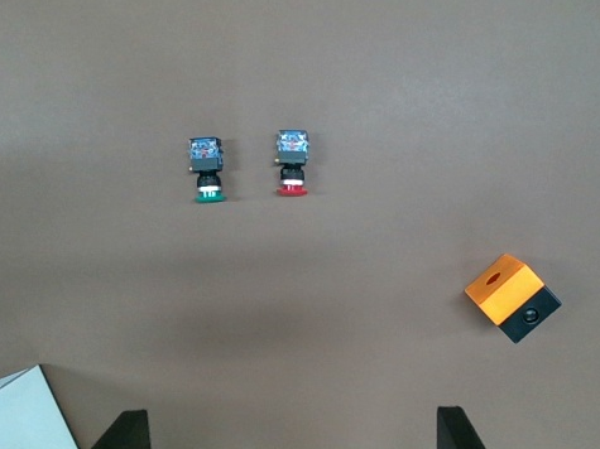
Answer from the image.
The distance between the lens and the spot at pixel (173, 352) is 67.4 cm.
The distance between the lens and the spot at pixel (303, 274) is 64.4 cm.
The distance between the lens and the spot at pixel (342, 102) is 61.1 cm.
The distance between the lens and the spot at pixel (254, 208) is 63.9 cm.
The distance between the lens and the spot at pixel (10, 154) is 65.8 cm.
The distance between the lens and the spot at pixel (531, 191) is 60.2 cm.
